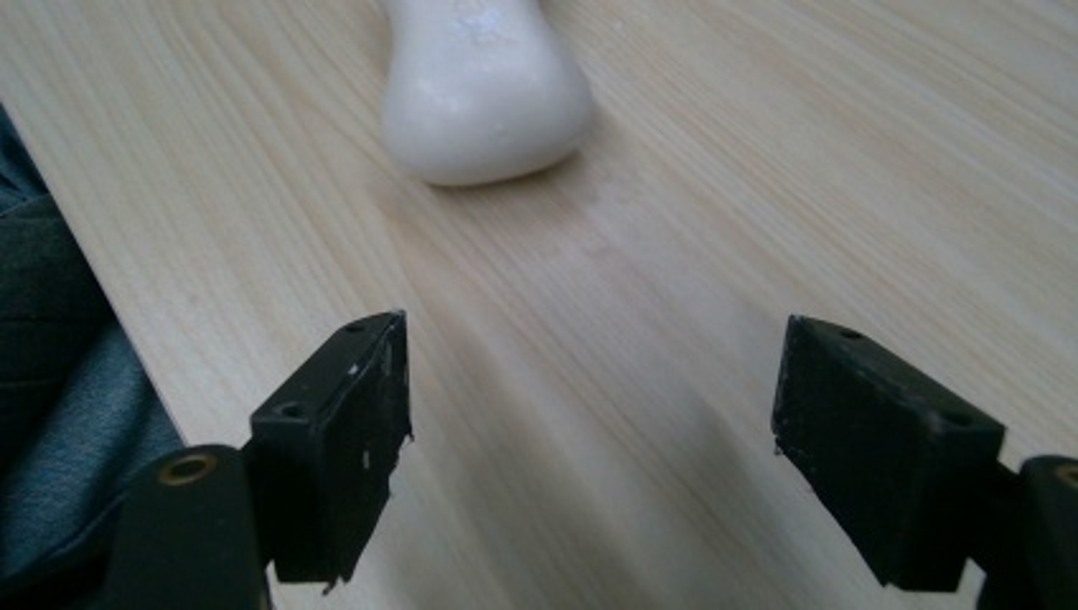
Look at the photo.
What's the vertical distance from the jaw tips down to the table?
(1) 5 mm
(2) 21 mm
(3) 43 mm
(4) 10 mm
2
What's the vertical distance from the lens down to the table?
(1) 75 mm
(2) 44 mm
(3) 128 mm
3
